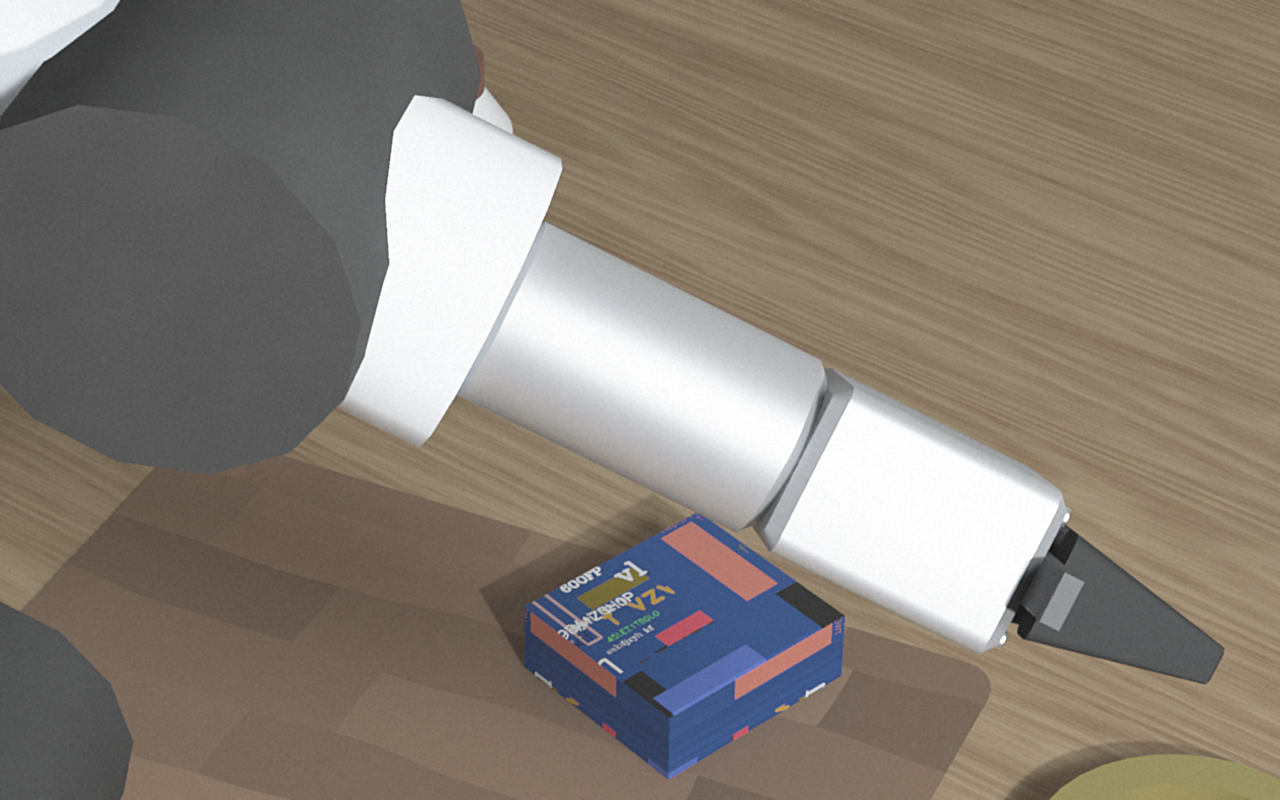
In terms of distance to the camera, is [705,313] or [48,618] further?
[48,618]

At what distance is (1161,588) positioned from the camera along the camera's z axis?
123.0 cm

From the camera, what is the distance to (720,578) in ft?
3.887

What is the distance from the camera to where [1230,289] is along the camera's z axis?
137.9 centimetres

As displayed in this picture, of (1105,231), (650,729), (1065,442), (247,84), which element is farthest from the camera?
(1105,231)

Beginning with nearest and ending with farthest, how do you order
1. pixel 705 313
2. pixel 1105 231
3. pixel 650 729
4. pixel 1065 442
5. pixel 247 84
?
pixel 247 84 < pixel 705 313 < pixel 650 729 < pixel 1065 442 < pixel 1105 231

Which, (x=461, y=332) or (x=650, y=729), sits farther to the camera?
(x=650, y=729)

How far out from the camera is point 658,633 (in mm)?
1162

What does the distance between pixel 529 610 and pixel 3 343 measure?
41.5 centimetres

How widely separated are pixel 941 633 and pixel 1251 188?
2.207 feet

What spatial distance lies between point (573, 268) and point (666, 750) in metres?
0.372

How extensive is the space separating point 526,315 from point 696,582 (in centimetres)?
40.4

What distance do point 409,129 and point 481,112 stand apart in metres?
0.540

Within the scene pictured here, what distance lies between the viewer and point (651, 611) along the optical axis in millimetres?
1171

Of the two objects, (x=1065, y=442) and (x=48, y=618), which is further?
(x=1065, y=442)

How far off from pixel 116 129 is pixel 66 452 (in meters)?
0.564

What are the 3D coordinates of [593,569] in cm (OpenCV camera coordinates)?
(-1.6, 5.8, 118.8)

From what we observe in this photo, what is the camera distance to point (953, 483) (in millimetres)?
800

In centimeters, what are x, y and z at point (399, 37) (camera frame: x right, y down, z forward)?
(-5.5, -8.3, 79.6)

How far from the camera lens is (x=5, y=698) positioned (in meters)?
0.961

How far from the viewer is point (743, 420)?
79.7cm

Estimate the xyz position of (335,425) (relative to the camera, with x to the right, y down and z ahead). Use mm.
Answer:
(-114, 10, 1301)

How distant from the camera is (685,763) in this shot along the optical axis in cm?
114.7
